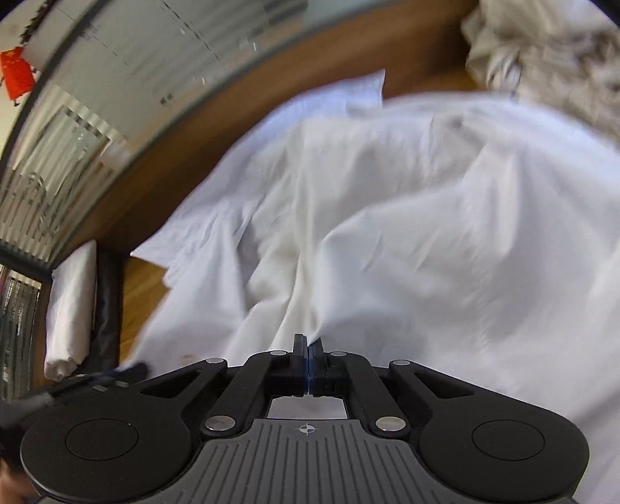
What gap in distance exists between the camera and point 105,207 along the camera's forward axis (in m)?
0.418

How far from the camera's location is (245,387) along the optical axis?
0.235 ft

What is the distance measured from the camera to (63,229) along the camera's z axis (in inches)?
16.99

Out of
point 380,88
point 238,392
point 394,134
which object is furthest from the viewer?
point 380,88

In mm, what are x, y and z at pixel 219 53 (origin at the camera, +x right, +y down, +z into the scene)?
(-116, -285, 283)

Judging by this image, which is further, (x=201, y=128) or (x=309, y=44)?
(x=201, y=128)

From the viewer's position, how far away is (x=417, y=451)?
0.050 meters

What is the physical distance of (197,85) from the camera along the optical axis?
311 millimetres

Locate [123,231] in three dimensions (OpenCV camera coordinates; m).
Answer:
(-0.360, -0.081, 0.477)

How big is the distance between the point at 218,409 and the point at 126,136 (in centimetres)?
44.5

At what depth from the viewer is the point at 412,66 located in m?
0.329

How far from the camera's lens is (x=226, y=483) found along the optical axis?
0.133 ft

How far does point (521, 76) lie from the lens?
21.9 cm

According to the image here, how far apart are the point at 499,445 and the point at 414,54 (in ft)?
1.497

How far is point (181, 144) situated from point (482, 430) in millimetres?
452

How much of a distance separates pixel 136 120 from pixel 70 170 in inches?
6.14

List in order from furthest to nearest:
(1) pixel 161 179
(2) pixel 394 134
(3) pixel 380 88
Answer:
(1) pixel 161 179, (3) pixel 380 88, (2) pixel 394 134

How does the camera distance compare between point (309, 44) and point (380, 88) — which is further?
point (380, 88)

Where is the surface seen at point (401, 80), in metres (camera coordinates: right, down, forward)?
(0.138, -0.288, 0.348)

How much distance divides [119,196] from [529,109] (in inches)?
24.25

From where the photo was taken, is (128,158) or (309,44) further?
(128,158)

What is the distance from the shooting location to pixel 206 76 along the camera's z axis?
11.99 inches

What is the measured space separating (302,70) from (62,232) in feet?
1.794
